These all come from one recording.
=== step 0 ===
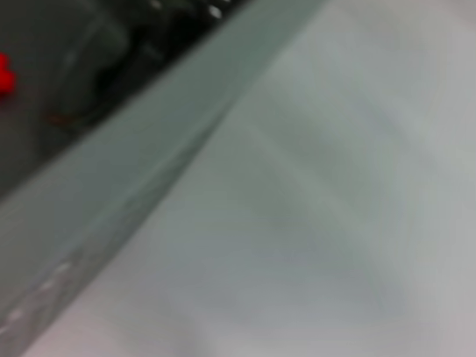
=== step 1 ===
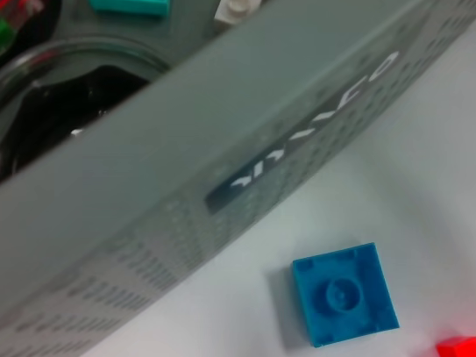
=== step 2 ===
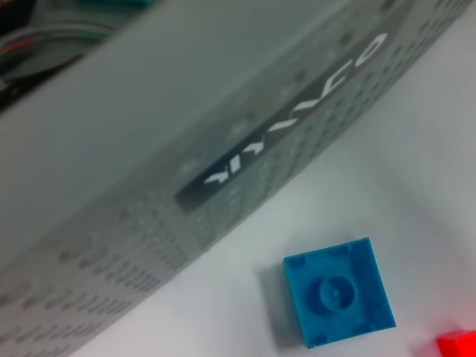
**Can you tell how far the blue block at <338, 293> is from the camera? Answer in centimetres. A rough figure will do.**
Seen from the camera, the blue block at <338, 293> lies at a depth of 18cm.

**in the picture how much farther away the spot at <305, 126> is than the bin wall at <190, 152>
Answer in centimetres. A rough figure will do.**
How much farther the spot at <305, 126> is than the bin wall at <190, 152> from the camera: 5cm.

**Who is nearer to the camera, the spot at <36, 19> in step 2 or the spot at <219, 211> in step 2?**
Depth-wise, of the spot at <36, 19> in step 2 and the spot at <219, 211> in step 2, the nearer is the spot at <219, 211> in step 2.

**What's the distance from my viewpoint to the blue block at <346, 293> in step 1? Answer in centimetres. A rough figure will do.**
The blue block at <346, 293> in step 1 sits 19cm from the camera.

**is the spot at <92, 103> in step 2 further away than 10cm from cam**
no

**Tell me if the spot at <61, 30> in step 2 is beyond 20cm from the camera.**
no

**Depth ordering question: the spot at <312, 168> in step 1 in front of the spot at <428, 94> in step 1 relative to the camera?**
yes

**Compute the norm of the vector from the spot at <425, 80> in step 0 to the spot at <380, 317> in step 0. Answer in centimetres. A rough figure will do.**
As the crow flies, the spot at <425, 80> in step 0 to the spot at <380, 317> in step 0 is 19cm.

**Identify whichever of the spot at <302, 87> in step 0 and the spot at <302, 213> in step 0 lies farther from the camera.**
Looking at the spot at <302, 87> in step 0 and the spot at <302, 213> in step 0, the one further back is the spot at <302, 87> in step 0.

